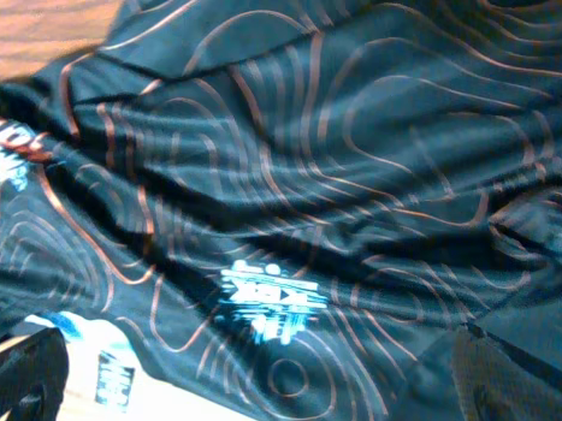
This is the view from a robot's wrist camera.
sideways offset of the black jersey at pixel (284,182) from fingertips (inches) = right by 0.7
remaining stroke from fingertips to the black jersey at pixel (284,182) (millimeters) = 171
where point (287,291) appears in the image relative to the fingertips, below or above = above
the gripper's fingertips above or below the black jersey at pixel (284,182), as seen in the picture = below
